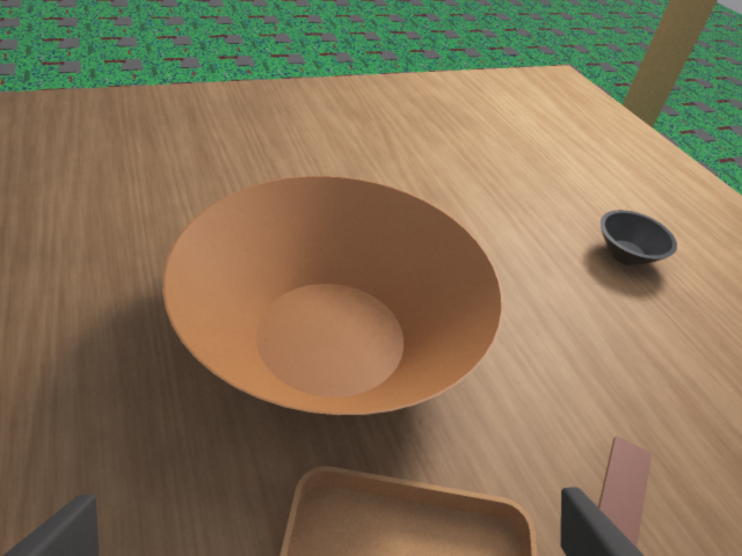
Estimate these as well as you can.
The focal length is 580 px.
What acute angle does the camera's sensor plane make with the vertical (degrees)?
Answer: 43
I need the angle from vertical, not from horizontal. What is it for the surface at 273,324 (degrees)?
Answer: 90
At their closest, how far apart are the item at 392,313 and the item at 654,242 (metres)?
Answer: 0.19
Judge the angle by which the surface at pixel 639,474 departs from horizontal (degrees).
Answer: 0
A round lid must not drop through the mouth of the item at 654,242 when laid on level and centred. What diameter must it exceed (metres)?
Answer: 0.07
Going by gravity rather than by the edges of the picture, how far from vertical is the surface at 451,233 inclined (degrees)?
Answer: 38
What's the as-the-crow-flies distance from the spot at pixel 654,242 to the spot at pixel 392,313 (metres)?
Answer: 0.31
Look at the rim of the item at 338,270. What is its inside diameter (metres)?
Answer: 0.25
